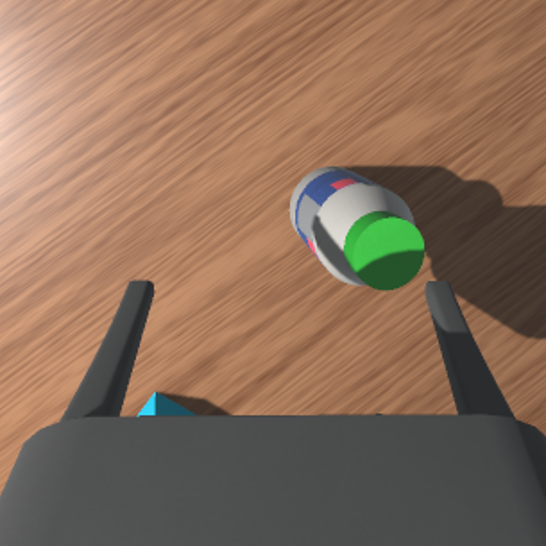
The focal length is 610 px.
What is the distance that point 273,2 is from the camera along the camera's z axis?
289mm

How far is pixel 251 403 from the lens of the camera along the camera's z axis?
353 millimetres

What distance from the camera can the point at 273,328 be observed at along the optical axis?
0.341 m

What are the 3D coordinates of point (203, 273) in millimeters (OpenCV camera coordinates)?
(-36, 0, 325)

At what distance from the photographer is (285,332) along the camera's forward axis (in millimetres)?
343

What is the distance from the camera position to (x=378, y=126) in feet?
1.037

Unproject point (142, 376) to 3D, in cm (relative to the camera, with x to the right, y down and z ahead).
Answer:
(-6.9, 5.5, 33.7)

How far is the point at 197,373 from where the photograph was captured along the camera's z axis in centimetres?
34.2

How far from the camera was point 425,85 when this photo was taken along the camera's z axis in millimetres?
313

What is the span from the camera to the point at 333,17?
0.968 feet

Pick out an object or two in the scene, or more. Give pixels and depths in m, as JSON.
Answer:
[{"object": "bottle", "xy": [357, 228], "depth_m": 0.241}]
